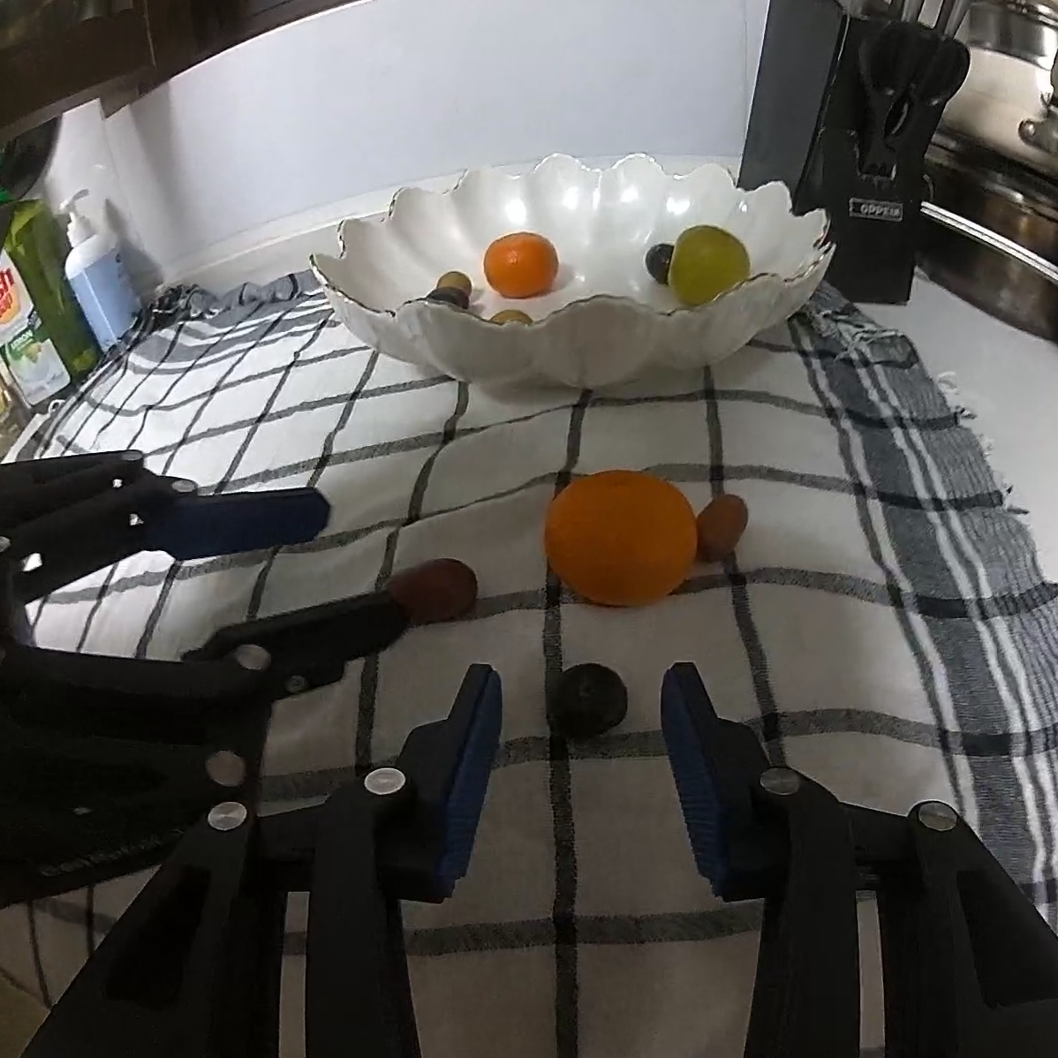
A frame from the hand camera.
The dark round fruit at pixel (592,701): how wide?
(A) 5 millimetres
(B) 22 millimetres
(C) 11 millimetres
(B) 22 millimetres
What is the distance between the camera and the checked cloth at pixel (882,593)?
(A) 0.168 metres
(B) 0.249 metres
(A) 0.168 metres
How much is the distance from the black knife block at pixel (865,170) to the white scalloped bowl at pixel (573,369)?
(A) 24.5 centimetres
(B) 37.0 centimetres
(A) 24.5 centimetres
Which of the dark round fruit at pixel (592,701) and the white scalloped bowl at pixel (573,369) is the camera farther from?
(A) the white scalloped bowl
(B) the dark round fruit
(A) the white scalloped bowl
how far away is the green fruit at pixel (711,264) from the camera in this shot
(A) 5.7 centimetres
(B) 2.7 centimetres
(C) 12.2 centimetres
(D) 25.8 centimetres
(D) 25.8 centimetres
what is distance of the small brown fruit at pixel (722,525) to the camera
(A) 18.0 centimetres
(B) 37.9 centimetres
(A) 18.0 centimetres
